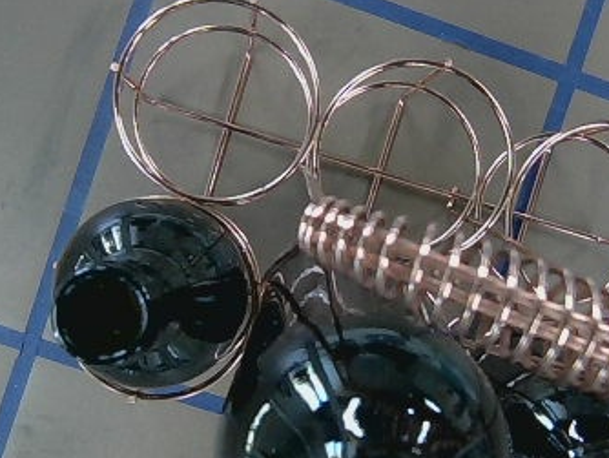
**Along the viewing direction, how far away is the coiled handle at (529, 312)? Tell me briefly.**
The camera is 14.9 cm from the coiled handle at (529, 312).

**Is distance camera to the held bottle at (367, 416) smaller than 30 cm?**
yes

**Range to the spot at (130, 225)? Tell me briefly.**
Approximately 29.8 cm.

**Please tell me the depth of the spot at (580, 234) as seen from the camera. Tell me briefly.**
47.0 cm, roughly.

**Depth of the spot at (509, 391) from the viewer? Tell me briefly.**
The depth is 33.3 cm.

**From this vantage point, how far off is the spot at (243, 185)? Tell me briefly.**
About 46.7 cm from the camera.

